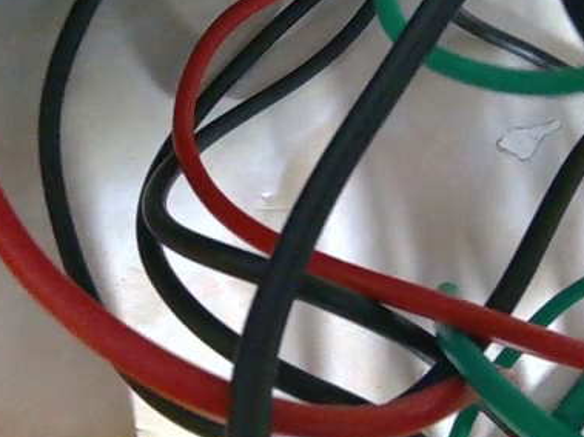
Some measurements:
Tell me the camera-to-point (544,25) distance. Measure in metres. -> 0.131
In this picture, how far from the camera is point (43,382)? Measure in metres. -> 0.093
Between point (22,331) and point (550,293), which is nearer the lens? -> point (22,331)
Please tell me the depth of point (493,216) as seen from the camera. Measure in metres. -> 0.118
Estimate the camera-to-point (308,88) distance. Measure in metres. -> 0.115
